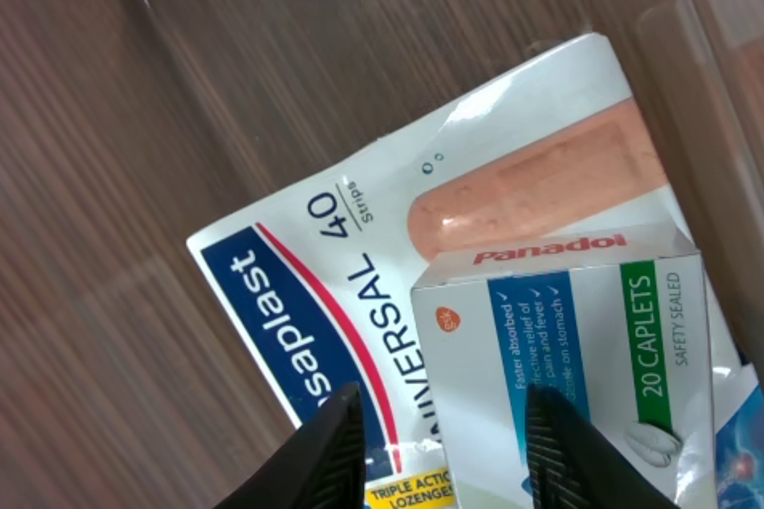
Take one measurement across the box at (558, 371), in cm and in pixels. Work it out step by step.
Physical span ~ 4.6 cm
Opposite edges: (429, 378), (708, 364)
Span in the image = sqrt((708 - 429)**2 + (378 - 364)**2) = 279 px
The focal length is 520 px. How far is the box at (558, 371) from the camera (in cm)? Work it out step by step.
Depth = focal length * physical span / span in the image = 520 * 4.6 / 279 = 8.6 cm
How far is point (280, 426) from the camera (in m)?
0.18
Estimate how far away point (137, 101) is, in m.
0.16
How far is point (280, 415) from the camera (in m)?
0.18
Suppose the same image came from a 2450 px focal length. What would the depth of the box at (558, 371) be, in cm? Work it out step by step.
Depth = focal length * physical span / span in the image = 2450 * 4.6 / 279 = 40.4 cm
